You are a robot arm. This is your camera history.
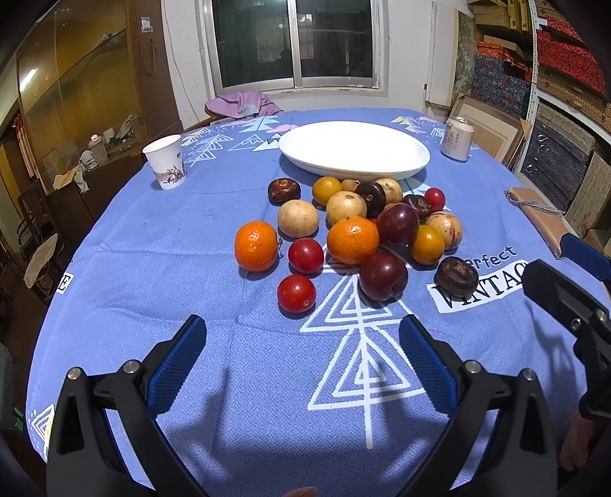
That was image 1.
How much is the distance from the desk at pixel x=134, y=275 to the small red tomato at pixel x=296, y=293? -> about 7.7 inches
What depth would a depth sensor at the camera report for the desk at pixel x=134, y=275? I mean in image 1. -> about 8.7 inches
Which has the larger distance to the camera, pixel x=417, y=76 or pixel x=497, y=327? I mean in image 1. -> pixel x=417, y=76
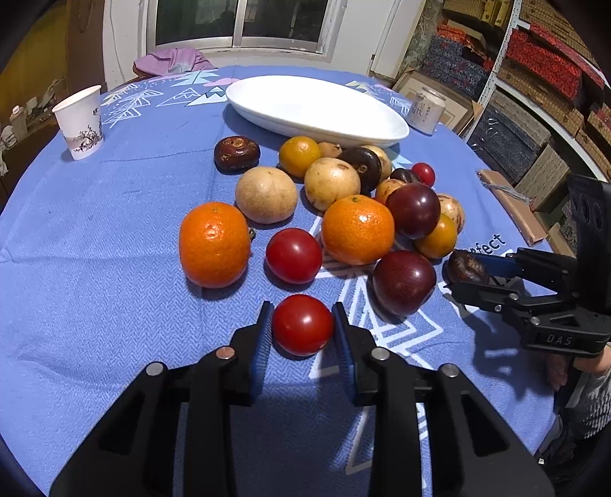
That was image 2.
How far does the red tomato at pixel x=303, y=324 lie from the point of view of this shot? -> about 3.9 inches
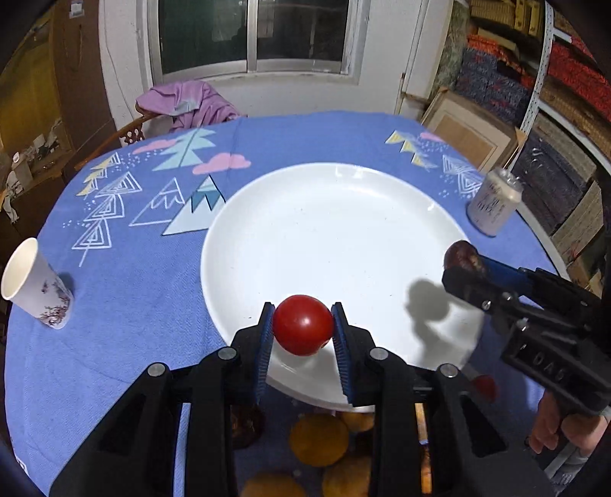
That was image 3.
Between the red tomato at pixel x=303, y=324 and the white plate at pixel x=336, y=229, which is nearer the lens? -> the red tomato
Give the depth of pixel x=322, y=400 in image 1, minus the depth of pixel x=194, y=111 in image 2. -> -5.3 inches
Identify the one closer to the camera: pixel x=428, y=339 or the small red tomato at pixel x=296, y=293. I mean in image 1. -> pixel x=428, y=339
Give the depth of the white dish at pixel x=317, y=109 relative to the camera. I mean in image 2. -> about 12.2 inches
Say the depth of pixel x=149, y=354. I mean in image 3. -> about 6.0 inches
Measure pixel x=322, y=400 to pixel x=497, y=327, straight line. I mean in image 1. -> about 6.3 inches
